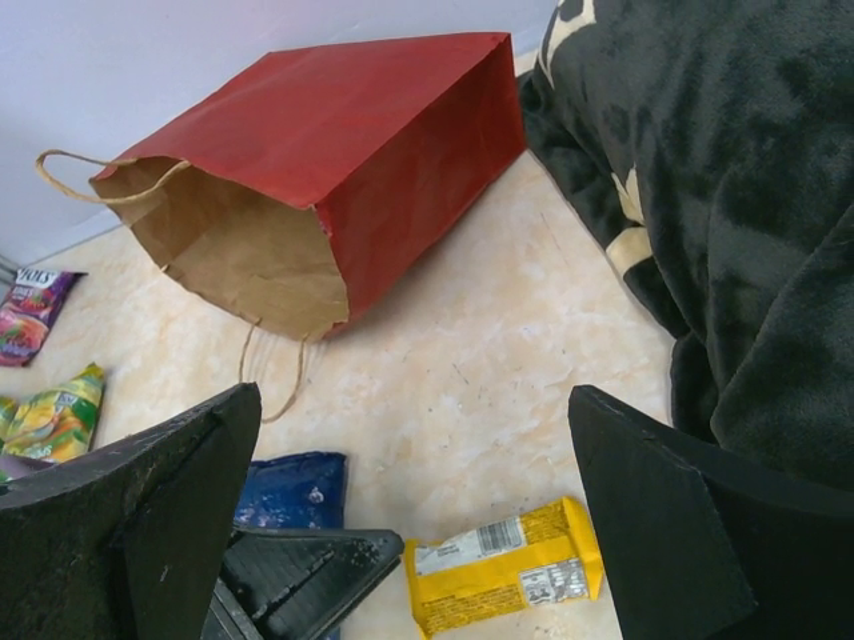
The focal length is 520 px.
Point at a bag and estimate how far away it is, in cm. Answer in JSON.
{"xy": [286, 199], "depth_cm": 31.8}
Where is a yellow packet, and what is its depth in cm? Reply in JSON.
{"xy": [535, 559], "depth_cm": 33.3}
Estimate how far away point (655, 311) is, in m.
0.375
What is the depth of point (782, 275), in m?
0.236
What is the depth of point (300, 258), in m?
0.573
